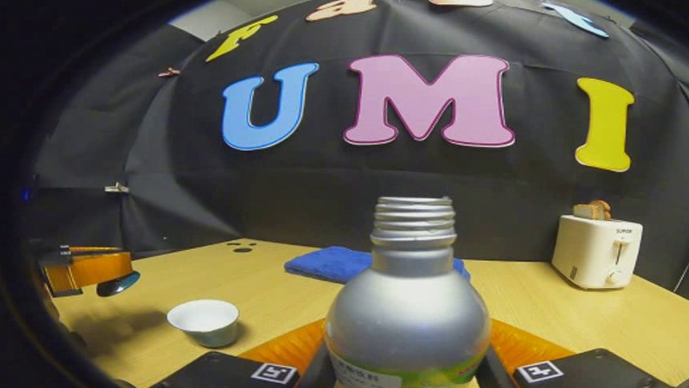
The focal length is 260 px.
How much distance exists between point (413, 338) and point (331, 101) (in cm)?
65.5

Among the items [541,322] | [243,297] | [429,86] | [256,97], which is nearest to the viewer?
[541,322]

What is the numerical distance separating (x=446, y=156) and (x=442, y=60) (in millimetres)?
269

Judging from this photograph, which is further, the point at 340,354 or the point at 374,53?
the point at 374,53

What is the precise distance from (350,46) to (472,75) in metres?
0.33

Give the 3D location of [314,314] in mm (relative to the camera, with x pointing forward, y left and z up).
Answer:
(296, 43, -166)

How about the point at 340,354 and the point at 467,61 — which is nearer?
the point at 340,354

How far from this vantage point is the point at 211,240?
0.77 meters

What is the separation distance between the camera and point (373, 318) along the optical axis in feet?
0.26

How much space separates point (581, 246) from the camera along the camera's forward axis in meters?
0.32

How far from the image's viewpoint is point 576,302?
0.24 m

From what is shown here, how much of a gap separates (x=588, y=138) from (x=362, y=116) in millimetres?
525

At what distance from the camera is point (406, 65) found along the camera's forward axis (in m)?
0.54

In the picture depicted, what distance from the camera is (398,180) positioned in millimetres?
585

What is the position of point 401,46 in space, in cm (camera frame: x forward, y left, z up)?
(54.5, -11.2, 42.2)

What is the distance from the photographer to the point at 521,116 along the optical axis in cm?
45.1

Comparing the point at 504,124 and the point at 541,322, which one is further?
the point at 504,124

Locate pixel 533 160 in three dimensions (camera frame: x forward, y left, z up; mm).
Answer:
(453, -390, 102)

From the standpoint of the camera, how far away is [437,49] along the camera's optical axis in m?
0.51

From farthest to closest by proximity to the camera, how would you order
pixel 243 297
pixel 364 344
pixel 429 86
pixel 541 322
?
pixel 429 86
pixel 243 297
pixel 541 322
pixel 364 344

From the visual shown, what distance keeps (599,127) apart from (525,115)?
188 mm

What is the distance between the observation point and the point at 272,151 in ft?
2.38

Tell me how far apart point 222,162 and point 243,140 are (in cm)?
10.5
